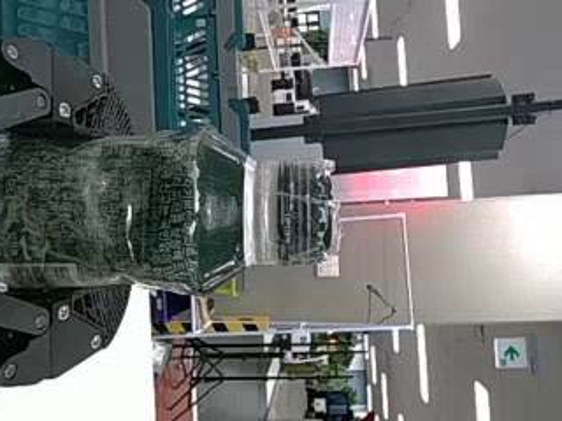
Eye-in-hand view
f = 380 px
Say the depth of the green-and-white arrow sign at [511, 355]. Use meters. Round it. 2.9
Looking at this photo, what's the depth of the point at [345, 316] in meters? Round it. 2.2
Depth of the point at [527, 88] from the viewer in meters? Round it. 2.8
